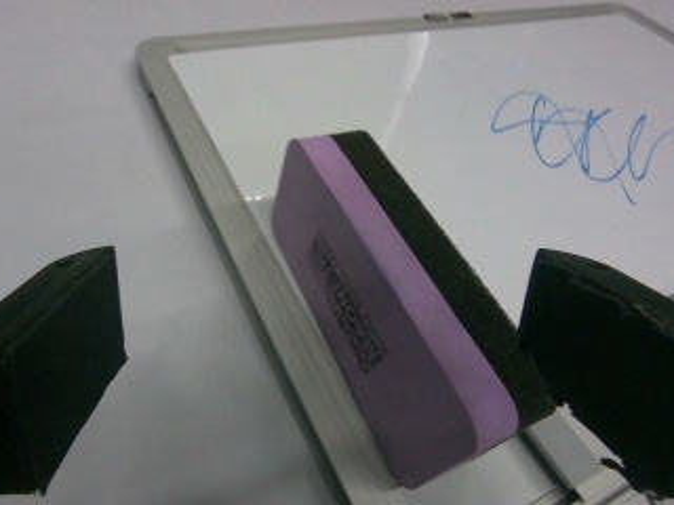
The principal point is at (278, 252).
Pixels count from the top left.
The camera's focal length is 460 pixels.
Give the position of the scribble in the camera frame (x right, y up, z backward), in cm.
(17.6, 7.1, -27.5)
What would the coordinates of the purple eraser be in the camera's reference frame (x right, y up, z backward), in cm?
(4.2, -4.1, -12.0)
